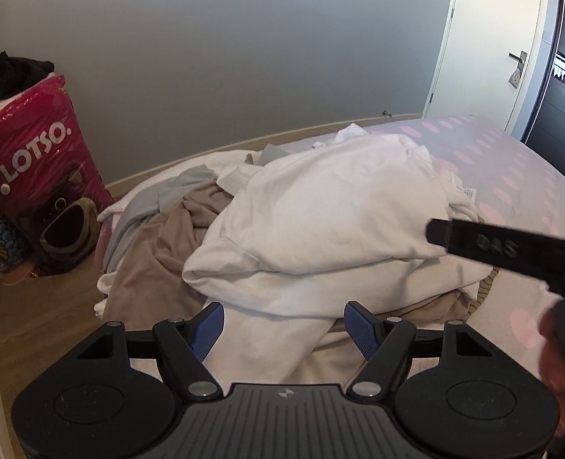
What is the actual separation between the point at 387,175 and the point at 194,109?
45.96 inches

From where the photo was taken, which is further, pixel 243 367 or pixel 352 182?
pixel 352 182

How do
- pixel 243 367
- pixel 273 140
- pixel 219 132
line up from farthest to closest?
pixel 273 140 → pixel 219 132 → pixel 243 367

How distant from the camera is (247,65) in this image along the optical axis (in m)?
1.173

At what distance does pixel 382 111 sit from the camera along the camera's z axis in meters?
1.932

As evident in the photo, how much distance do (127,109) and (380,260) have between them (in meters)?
1.195

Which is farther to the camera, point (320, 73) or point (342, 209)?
point (320, 73)

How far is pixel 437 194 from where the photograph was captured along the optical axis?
0.797ft

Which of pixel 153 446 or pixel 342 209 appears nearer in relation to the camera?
pixel 153 446

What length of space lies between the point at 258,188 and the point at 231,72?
118.3 cm

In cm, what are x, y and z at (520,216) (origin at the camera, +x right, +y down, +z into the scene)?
(57.2, -4.0, 49.4)

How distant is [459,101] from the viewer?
1.954 m

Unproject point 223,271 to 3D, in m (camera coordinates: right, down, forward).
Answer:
(-0.044, 0.031, 0.202)

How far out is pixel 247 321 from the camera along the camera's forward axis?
0.204 metres

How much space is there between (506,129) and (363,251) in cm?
249.6

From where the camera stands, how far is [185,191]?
11.00 inches

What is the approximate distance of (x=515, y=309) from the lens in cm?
30.0

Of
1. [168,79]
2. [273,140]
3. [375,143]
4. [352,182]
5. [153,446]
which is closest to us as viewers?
[153,446]

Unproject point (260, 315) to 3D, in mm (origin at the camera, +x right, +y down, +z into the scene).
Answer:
(-17, 65, 206)

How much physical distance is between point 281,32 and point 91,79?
35.26 inches

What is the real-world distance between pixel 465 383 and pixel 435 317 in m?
0.188

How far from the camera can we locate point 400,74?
177.5cm

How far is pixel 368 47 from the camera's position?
1.457 meters
